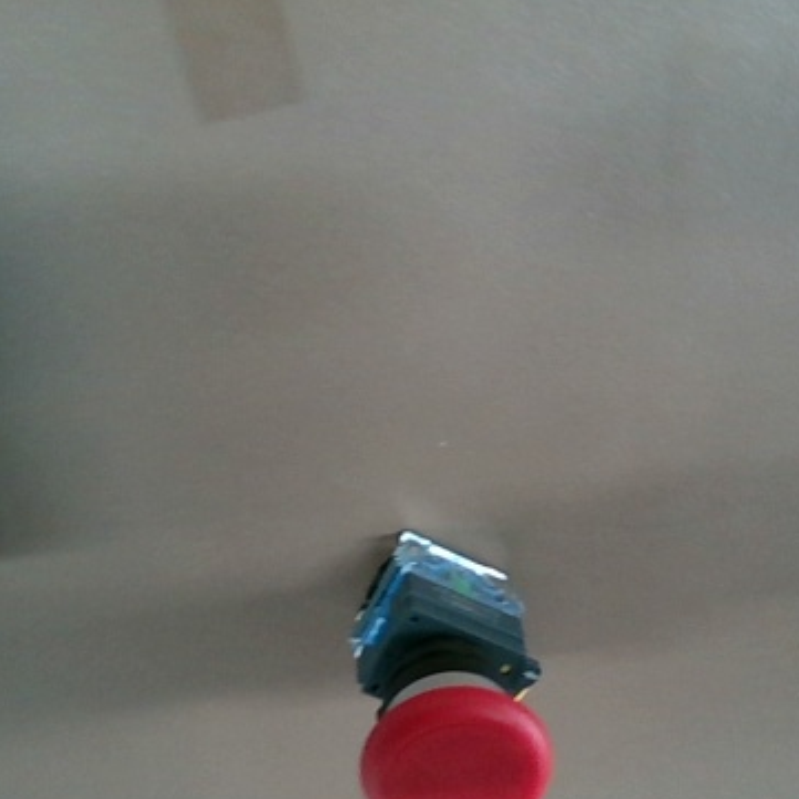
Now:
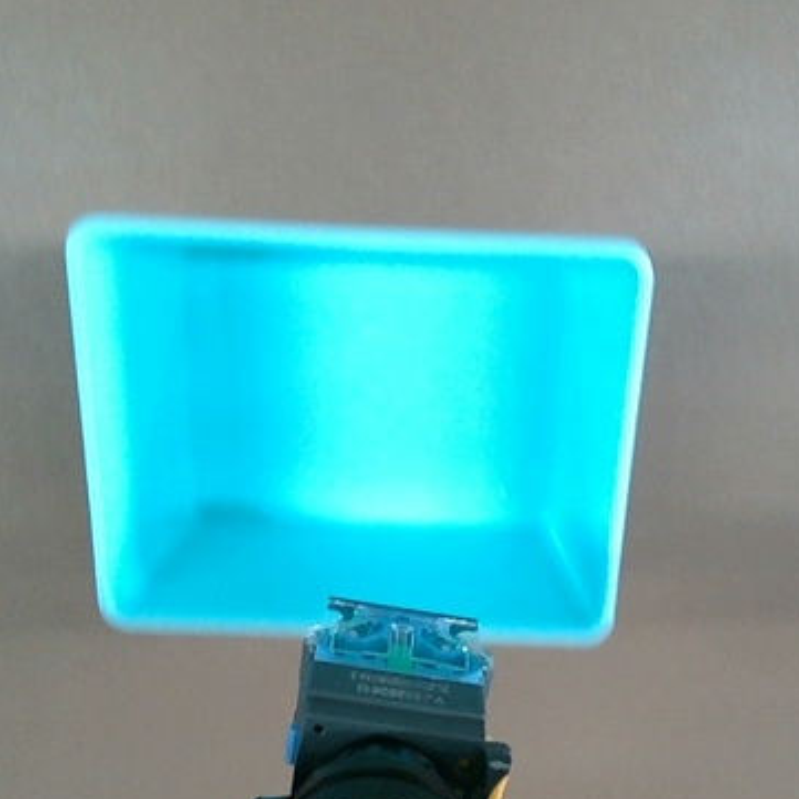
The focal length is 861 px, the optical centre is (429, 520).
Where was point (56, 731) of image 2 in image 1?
out of view
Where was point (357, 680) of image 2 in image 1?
moved
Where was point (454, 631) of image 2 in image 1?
moved
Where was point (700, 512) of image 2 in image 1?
[31, 469]
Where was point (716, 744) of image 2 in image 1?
[183, 763]
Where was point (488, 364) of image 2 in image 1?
out of view
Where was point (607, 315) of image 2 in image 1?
out of view
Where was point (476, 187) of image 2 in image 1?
out of view
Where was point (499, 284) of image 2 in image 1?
out of view
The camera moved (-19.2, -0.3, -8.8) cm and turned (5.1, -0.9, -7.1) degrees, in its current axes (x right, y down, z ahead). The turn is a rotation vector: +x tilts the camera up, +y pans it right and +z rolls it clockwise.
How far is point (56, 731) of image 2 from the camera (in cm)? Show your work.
Same point in image 1: out of view, so can't triangulate
Depth by eye ≈ 33.0 cm
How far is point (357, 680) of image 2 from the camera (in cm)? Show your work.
Same point in image 1: it moved, so can't triangulate
Depth by eye ≈ 16.1 cm
